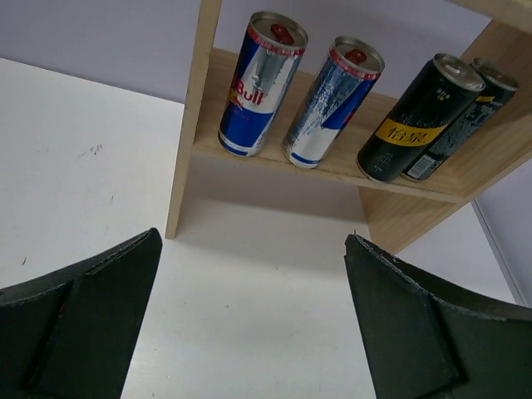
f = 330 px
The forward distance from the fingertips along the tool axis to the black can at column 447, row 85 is 190 millimetres.
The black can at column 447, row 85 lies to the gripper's right.
